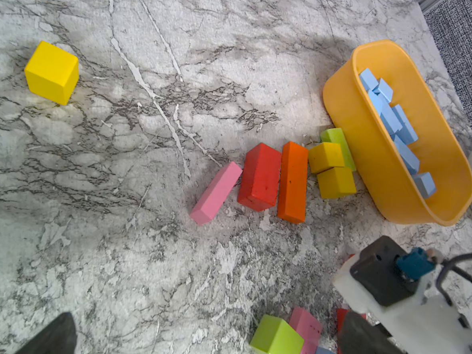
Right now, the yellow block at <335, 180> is 27.1 centimetres from the gripper tips.
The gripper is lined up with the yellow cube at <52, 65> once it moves 11.8 centimetres to the left and 6.3 centimetres up.
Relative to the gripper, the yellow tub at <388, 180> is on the right.
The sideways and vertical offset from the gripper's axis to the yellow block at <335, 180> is 15.4 centimetres to the right and 6.3 centimetres down.
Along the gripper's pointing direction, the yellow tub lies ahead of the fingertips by 23.3 centimetres.
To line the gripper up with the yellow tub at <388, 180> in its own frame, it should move 23.1 centimetres to the right and 7.3 centimetres down.
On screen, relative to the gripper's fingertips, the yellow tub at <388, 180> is higher.
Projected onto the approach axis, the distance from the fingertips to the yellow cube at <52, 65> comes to 16.0 centimetres.
